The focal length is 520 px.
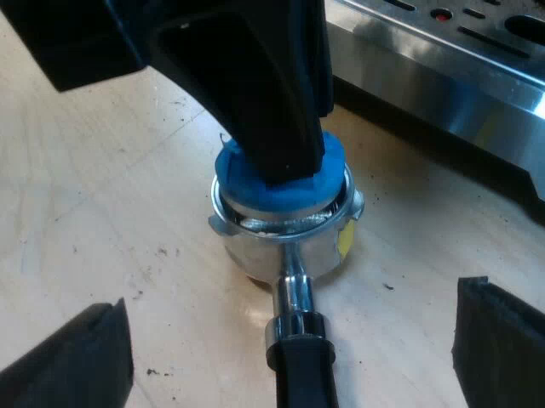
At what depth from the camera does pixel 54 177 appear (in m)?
0.277

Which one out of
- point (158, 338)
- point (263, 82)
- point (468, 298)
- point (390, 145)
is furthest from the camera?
point (390, 145)

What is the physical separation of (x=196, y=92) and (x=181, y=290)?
10.7 cm

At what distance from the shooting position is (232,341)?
0.711 feet

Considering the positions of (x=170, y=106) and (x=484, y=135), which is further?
(x=170, y=106)

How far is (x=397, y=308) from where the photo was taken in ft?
0.735

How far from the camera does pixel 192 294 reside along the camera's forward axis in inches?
9.09

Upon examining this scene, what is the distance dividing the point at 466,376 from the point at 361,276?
133 millimetres

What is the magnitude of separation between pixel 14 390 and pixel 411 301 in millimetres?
184

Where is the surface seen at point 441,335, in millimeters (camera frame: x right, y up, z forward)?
(67, -51, 216)

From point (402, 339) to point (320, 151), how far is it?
3.55 inches

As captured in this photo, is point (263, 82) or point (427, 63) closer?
point (263, 82)

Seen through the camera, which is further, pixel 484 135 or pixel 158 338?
pixel 484 135

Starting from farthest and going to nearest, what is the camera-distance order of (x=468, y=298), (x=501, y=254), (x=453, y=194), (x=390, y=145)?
(x=390, y=145), (x=453, y=194), (x=501, y=254), (x=468, y=298)

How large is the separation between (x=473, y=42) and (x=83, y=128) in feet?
0.693

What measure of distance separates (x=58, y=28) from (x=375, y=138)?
0.698 feet

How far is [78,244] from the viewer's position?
0.249m

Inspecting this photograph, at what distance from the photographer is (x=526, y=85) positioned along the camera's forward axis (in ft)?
0.741

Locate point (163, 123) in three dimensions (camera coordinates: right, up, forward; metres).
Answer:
(-0.067, 0.052, 0.300)

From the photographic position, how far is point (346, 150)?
0.283 m

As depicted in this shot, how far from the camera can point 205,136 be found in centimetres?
29.2

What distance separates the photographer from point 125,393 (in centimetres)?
10.2

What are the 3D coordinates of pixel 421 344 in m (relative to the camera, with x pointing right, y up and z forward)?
(0.058, -0.054, 0.214)
